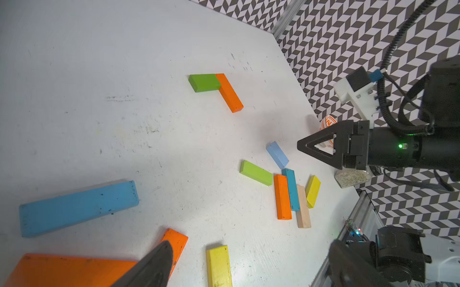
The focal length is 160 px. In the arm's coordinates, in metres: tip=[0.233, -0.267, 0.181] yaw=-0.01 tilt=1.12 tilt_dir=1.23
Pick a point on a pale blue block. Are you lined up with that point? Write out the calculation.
Pale blue block: pixel (277, 154)
Where the gripper would land, going straight down: (174, 251)
Error right in the picture ≈ 0.194 m
Error up in the picture ≈ 0.194 m
Picture right, in the arm's axes = (cos(yaw), sin(yaw)) = (cos(-0.01), sin(-0.01)) = (1.000, -0.010)
Picture up, in the arm's axes = (-sin(yaw), cos(yaw)) = (0.010, 1.000)
Move = error right · picture right + error up · picture up = 0.194 · (1.000, -0.010) + 0.194 · (0.010, 1.000) = (0.196, 0.192) m
New position = tip + move = (0.233, -0.267) + (0.196, 0.192) = (0.429, -0.075) m
Distance to move = √(0.196² + 0.192²) = 0.274 m
Lined up (within 0.02 m)? 0.274 ≥ 0.02, so no
